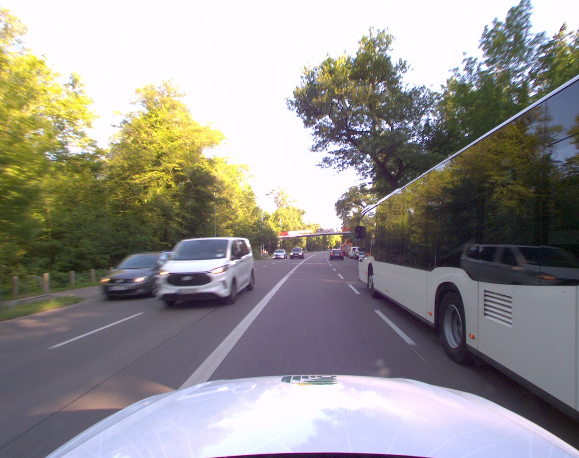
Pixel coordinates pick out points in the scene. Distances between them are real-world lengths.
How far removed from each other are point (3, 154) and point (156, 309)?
16.9 ft

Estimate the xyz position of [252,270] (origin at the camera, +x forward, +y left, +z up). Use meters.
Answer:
(12.82, 1.37, -1.59)

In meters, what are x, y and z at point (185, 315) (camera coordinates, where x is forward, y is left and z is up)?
(8.05, 2.45, -2.05)

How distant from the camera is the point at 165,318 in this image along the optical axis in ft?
25.5

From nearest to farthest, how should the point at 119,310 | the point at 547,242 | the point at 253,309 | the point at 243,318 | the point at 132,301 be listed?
1. the point at 547,242
2. the point at 243,318
3. the point at 253,309
4. the point at 119,310
5. the point at 132,301

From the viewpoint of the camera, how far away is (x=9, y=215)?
927 cm

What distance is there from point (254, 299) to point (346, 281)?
20.6 feet

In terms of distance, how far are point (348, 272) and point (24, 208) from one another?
52.6 ft

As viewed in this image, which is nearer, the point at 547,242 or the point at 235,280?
the point at 547,242

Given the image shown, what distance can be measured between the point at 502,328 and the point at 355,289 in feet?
29.8

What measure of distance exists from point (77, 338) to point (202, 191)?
93.2 ft

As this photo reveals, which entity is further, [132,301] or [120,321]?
[132,301]

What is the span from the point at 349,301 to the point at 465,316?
5.65 metres

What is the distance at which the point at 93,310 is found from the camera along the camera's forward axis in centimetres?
946

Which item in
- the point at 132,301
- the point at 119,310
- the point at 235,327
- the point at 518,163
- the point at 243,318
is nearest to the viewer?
the point at 518,163

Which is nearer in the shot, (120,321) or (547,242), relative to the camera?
(547,242)

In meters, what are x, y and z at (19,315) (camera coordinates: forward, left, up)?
(8.93, 6.94, -2.20)

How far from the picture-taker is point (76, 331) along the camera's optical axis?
6953 millimetres

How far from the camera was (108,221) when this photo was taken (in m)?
29.0

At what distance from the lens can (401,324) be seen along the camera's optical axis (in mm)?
6593

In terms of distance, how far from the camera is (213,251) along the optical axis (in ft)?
39.8

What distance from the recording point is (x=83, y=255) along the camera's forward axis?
20.5 meters

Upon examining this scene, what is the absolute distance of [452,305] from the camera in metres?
4.43
